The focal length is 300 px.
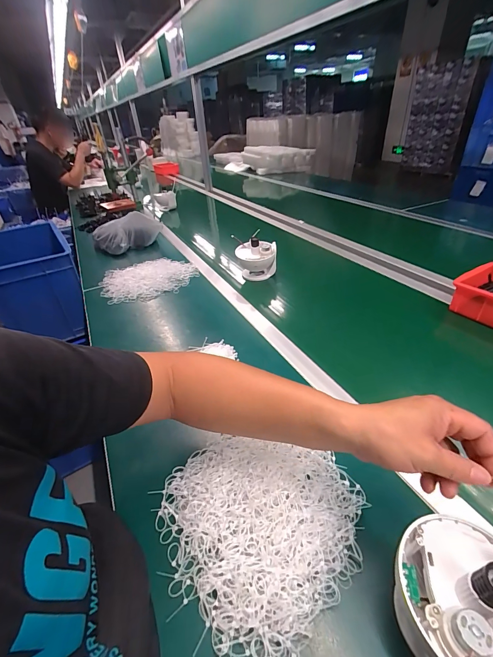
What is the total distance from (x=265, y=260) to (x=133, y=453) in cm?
60.2

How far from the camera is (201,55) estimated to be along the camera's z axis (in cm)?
146.8

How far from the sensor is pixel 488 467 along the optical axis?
26.5 centimetres

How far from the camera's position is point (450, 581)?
0.845 feet

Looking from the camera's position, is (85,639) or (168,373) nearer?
(85,639)

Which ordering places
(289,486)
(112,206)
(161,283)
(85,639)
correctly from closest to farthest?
(85,639)
(289,486)
(161,283)
(112,206)

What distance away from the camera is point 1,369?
0.208m

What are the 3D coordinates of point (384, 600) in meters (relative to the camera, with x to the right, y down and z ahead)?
(0.138, 0.273, 0.301)

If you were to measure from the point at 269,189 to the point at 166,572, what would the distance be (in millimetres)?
2595

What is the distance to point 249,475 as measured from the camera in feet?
1.233

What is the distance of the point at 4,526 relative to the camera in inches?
7.27

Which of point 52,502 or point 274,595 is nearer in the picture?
point 52,502

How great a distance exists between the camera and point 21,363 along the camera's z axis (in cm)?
22.2

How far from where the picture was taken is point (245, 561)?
31.5cm

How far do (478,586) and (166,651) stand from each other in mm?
275

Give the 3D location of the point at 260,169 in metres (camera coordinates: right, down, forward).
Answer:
(0.115, -1.336, 2.513)

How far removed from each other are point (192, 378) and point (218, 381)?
3.4 centimetres

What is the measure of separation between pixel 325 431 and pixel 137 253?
1084 millimetres

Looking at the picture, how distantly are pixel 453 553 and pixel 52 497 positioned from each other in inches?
13.77

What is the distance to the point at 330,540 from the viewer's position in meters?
0.327

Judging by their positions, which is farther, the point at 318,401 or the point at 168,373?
the point at 168,373

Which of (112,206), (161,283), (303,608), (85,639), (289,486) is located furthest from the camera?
(112,206)

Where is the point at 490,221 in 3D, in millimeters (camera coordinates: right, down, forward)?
(1415, -620, 1738)
